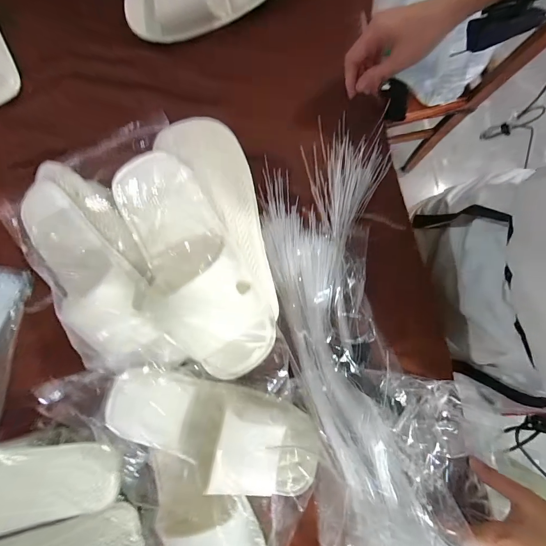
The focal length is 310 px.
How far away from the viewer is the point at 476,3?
1.027ft

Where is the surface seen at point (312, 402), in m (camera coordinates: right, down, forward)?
(0.048, 0.160, 0.376)

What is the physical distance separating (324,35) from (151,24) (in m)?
0.251

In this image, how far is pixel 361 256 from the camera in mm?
396

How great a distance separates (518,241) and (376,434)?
276 millimetres

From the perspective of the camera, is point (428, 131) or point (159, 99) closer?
point (159, 99)

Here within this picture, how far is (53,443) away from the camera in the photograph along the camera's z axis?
1.182ft

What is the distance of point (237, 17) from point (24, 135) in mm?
368

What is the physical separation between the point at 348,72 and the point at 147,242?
32.5 cm

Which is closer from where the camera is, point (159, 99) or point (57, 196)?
point (57, 196)

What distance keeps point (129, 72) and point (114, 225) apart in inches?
10.50

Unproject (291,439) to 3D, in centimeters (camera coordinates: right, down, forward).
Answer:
(2.2, 19.7, 36.1)

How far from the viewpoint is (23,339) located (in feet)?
1.352

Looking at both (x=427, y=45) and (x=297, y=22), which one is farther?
(x=297, y=22)

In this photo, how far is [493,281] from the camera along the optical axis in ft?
1.304

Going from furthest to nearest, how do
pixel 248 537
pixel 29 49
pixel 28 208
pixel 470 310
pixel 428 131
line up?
pixel 428 131, pixel 29 49, pixel 470 310, pixel 28 208, pixel 248 537

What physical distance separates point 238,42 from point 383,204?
32.6cm

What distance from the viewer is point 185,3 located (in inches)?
17.55

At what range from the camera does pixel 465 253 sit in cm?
43.3

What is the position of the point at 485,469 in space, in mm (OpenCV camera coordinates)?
(258, 239, 370)

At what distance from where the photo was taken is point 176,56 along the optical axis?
1.498 ft

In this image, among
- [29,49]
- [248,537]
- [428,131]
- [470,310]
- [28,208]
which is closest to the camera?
[248,537]

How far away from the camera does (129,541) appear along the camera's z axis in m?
0.345
